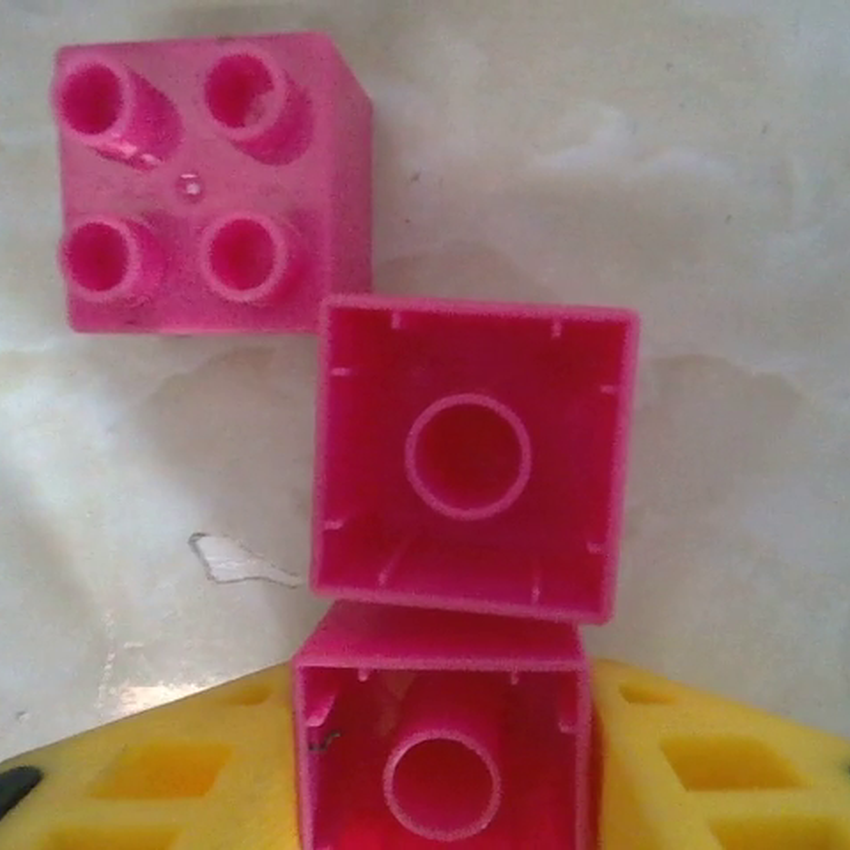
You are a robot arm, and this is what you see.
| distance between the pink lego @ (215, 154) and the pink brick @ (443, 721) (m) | 0.064 |
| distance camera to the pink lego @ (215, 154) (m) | 0.073 |
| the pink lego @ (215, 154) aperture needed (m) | 0.035 |
